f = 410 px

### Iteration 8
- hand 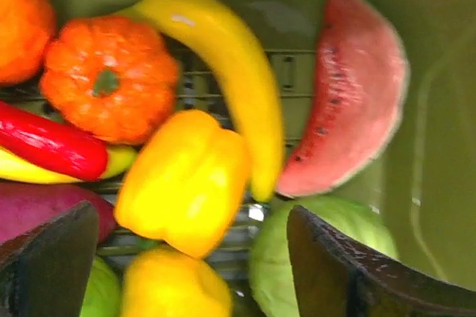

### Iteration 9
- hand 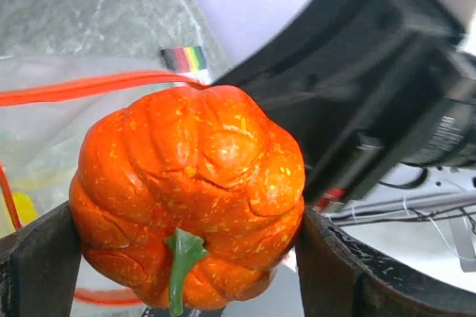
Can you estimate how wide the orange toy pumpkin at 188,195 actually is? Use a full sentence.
From the image, the width of the orange toy pumpkin at 188,195 is estimated at 7.0 cm.
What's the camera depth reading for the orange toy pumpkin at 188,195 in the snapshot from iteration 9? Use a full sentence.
From the lens, the orange toy pumpkin at 188,195 in the snapshot from iteration 9 is about 11.1 cm away.
